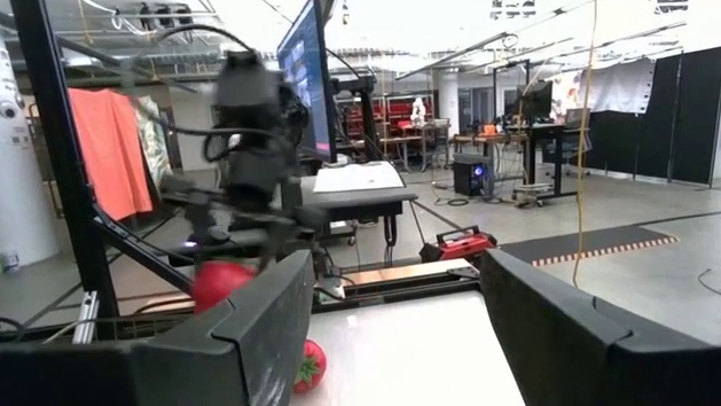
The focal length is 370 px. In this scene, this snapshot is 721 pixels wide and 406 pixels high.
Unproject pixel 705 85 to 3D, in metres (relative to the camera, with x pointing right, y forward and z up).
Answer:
(4.471, 4.704, 1.524)

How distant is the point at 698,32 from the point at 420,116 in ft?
12.256

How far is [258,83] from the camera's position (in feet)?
1.322

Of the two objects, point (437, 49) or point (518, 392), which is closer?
point (518, 392)

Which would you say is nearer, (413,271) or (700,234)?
(413,271)

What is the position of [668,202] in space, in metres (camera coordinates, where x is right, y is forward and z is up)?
(4.036, 4.746, 0.009)

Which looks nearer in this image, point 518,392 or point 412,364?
point 518,392

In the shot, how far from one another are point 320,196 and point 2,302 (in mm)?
3528

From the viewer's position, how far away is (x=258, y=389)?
70mm

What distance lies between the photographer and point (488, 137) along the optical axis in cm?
539.1

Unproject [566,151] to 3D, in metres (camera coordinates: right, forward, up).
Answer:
(2.990, 5.301, 0.740)

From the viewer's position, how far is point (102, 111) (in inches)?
140.34

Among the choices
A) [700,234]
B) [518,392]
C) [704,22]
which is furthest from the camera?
[704,22]

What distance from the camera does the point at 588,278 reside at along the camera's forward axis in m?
2.899

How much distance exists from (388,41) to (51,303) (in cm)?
507.3

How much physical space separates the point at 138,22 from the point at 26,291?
3.659 metres

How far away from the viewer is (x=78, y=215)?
2.087ft

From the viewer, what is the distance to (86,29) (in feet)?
15.849

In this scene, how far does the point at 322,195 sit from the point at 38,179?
14.118ft

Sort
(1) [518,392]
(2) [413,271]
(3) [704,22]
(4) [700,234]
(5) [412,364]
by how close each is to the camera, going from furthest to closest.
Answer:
(3) [704,22] > (4) [700,234] > (2) [413,271] > (5) [412,364] > (1) [518,392]

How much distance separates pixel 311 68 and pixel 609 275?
2.953m

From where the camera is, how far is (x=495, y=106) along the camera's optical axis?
5.576 m

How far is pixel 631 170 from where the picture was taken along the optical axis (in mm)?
5571
